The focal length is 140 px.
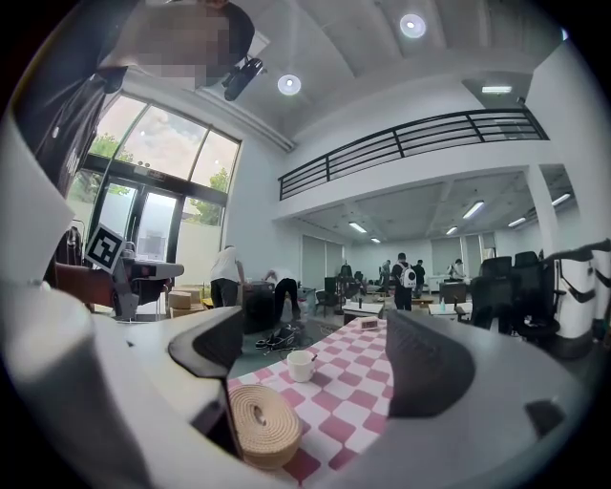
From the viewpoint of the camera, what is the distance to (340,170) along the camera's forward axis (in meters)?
2.802

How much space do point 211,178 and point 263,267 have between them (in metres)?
2.519

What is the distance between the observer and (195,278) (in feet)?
7.935

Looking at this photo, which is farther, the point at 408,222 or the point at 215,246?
the point at 408,222

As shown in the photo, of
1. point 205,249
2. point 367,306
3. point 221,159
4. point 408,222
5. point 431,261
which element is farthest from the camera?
point 431,261

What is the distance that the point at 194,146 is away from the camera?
249.4cm

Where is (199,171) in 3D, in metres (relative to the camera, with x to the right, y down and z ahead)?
(-2.528, -1.592, 2.636)

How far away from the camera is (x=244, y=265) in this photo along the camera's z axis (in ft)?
9.848

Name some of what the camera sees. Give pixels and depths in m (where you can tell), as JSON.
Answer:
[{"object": "straw box", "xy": [262, 423]}, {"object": "cup", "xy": [301, 363]}, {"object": "small brown block", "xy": [368, 324], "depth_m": 0.812}]

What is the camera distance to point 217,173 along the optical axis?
117.73 inches

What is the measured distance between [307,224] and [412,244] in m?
4.722

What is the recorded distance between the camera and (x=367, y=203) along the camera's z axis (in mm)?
3214

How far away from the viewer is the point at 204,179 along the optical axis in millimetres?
2754

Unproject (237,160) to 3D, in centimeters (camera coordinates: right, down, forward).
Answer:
(-182.4, -202.5, 315.2)

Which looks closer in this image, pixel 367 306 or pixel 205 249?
pixel 367 306

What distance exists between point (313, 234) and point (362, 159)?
3148 mm

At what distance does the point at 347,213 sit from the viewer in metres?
3.898

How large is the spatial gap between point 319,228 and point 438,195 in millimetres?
4003
